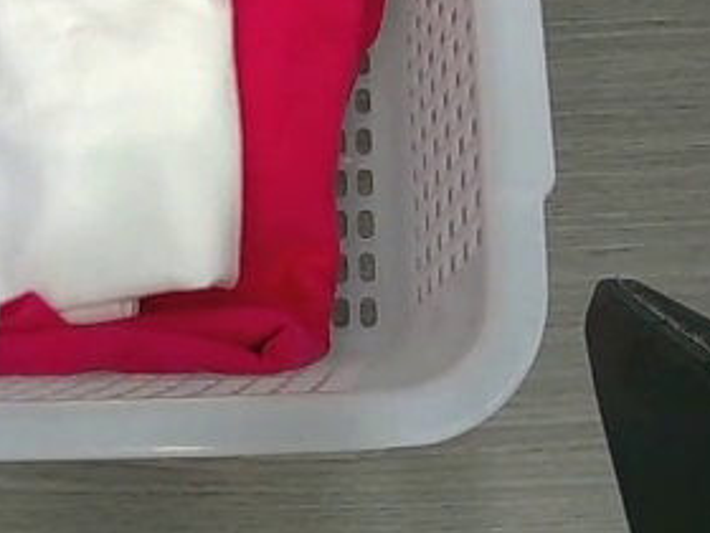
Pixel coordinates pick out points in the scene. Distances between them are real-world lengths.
point-to-point distance the spot at [533, 529]–the spot at [145, 130]: 0.177 m
the spot at [533, 529] z-depth: 0.329 m
nearer of the spot at [652, 491] and the spot at [166, 6]: the spot at [652, 491]
the spot at [417, 328] distance from lens: 0.319 m
Euclidean the spot at [652, 491]–the spot at [166, 6]: 0.238 m
spatial distance the spot at [196, 252] to the spot at [130, 526]: 0.102 m
lens-to-spot at [130, 526] distance: 0.338 m
